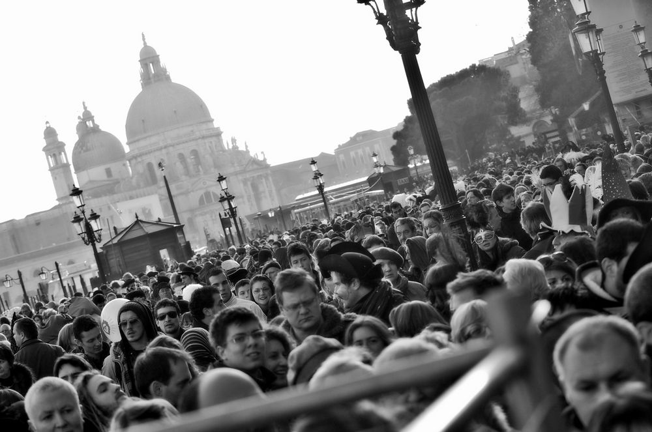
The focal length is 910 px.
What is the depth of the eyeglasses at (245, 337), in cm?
484.0
